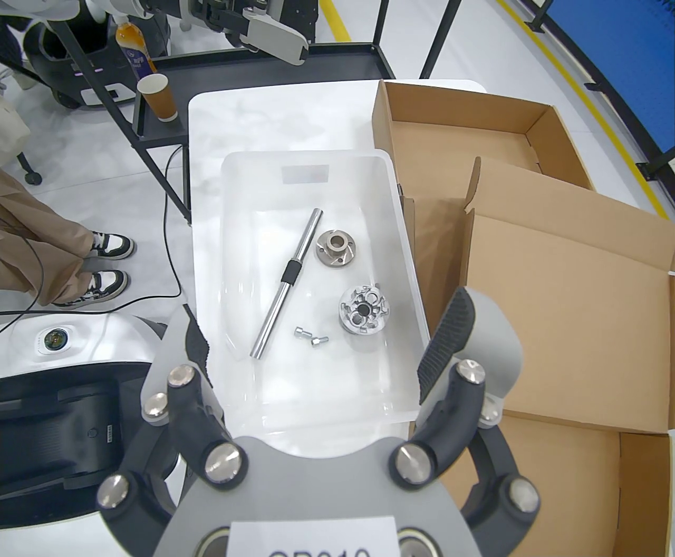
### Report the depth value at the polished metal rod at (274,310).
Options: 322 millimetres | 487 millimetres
322 millimetres

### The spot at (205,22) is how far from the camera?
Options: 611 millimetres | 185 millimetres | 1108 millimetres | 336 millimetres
185 millimetres

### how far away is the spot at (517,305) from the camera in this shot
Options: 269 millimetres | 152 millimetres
269 millimetres

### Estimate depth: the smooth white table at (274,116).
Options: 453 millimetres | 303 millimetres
453 millimetres

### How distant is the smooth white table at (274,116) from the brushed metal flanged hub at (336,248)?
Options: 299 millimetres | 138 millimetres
299 millimetres

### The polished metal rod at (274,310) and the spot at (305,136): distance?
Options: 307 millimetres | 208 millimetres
307 millimetres

